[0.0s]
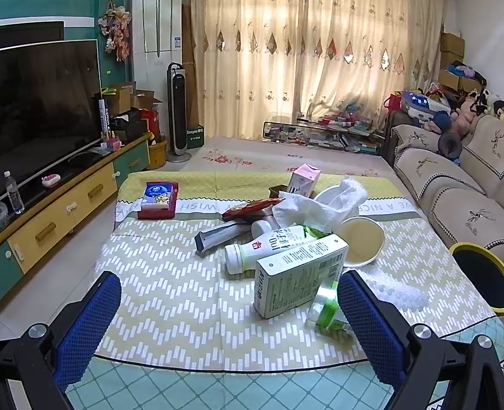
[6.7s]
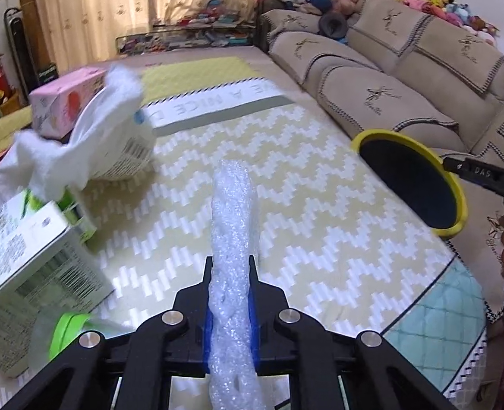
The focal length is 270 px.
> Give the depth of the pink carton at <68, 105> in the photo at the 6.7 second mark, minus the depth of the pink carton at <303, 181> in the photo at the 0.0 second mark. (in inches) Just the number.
-9.9
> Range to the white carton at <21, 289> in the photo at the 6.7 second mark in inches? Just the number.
3.6
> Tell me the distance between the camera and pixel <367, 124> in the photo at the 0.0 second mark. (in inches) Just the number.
100.1
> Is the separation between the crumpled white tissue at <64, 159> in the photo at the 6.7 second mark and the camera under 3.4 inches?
No.
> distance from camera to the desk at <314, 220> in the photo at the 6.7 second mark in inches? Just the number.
8.9
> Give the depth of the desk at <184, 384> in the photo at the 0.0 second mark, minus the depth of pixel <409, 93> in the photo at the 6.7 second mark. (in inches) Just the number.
-35.5
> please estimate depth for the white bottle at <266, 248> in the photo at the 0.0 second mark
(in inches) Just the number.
13.7
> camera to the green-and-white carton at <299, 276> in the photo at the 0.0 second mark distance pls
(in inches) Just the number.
11.4
